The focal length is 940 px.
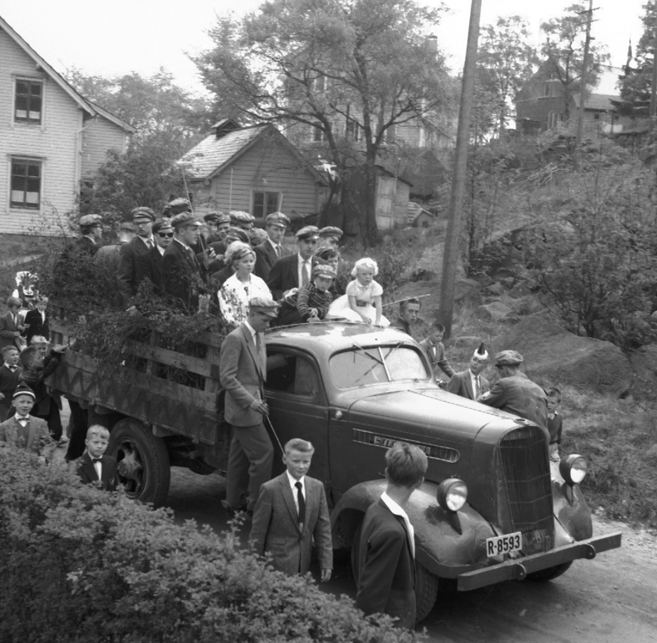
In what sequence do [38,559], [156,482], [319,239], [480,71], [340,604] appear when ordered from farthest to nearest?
[480,71]
[319,239]
[156,482]
[38,559]
[340,604]

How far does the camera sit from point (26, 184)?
109 feet

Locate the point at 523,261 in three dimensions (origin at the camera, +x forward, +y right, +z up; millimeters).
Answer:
(17476, 3652, 1129)

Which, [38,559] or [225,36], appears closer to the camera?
[38,559]

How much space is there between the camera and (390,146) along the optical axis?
114 feet

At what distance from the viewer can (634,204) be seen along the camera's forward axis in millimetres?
14655

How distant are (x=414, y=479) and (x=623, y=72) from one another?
55.5 meters

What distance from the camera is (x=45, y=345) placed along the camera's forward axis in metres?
10.1

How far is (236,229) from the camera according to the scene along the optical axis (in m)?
9.97

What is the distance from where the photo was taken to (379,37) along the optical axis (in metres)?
31.6

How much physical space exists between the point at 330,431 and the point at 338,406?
8.2 inches

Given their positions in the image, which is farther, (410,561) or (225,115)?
(225,115)

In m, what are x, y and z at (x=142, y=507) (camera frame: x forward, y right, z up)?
(5.14, -1.02, -1.01)

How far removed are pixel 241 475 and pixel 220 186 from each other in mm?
29746

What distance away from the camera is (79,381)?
31.0 ft

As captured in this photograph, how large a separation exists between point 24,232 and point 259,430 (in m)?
24.4

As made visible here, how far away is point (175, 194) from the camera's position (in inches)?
1122

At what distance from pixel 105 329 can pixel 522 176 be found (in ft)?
69.5

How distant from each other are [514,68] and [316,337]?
1993 inches

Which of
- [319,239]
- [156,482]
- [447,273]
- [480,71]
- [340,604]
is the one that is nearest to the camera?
[340,604]

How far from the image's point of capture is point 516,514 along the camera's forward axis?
674 cm

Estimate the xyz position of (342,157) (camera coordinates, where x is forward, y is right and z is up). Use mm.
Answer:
(34484, 521, 6064)

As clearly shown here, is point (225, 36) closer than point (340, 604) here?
No
